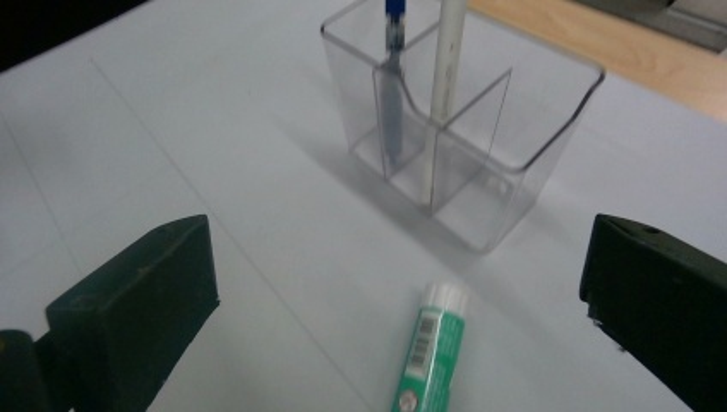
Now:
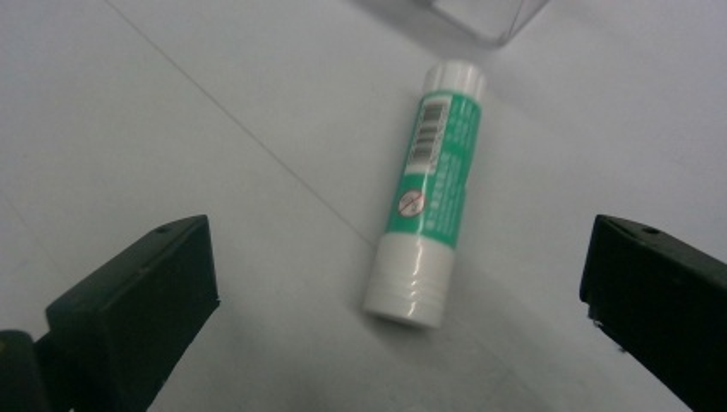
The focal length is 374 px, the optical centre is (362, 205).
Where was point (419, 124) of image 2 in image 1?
[417, 331]
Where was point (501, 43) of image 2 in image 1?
[486, 251]
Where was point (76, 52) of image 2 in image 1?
hidden
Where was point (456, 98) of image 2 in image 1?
[444, 316]
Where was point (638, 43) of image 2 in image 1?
hidden
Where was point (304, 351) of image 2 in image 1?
out of view
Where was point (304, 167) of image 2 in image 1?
[333, 349]
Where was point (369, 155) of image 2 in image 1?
[382, 342]
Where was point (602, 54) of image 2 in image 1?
[565, 263]
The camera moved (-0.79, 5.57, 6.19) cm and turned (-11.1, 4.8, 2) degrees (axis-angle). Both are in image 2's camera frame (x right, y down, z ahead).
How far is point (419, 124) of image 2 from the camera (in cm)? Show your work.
Same point in image 1: (417, 331)
Lens distortion: small
Without the rotation = (417, 331) rotated by (11.1, -4.8, -2) degrees = (386, 252)
Disparity in y = 252 - 124 = 128 px
Pixels from centre = 252 - 205 = 47 px
Depth = (focal length * move down - pixels from centre * move ahead) / disparity = (374 * 5.57 - 47 * 6.19) / 128 = (2083.18 - 290.93) / 128 = 1792.25 / 128 = 14.0 cm
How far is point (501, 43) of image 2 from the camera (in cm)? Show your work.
Same point in image 1: (486, 251)
Lens distortion: small
Without the rotation = (486, 251) rotated by (11.1, -4.8, -2) degrees = (452, 174)
Disparity in y = 174 - 43 = 131 px
Pixels from centre = 174 - 205 = -31 px
Depth = (focal length * move down - pixels from centre * move ahead) / disparity = (374 * 5.57 - (-31) * 6.19) / 131 = (2083.18 - (-191.89)) / 131 = 2275.07 / 131 = 17.4 cm
